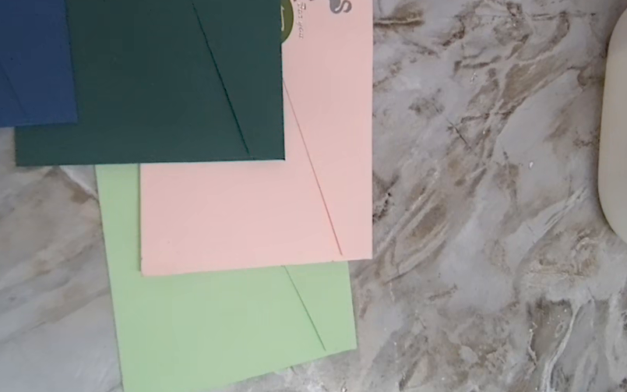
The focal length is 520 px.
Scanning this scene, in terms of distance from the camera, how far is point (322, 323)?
256 mm

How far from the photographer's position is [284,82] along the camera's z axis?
241 mm

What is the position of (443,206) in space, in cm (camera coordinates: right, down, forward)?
(6.7, 0.4, 28.0)

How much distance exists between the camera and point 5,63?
193 mm

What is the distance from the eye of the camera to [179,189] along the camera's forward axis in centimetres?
22.6

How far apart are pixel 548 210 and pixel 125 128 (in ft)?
0.77

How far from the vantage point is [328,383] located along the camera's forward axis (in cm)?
26.0

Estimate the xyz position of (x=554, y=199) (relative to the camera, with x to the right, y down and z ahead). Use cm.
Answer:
(13.7, 0.1, 31.0)

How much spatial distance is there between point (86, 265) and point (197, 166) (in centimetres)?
5.9

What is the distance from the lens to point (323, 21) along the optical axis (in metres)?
0.25

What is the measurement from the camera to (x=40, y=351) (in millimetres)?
209

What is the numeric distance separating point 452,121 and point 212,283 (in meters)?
0.15

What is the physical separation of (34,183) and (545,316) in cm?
27.5

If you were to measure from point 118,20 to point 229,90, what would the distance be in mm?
53

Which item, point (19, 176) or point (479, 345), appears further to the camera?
point (479, 345)

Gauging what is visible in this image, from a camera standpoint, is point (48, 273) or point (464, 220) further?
point (464, 220)

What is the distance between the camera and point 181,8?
21.8 cm

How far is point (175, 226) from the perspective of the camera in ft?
0.74

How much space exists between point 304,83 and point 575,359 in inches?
8.80

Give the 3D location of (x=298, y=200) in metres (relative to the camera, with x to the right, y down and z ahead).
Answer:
(-0.008, 0.001, 0.246)
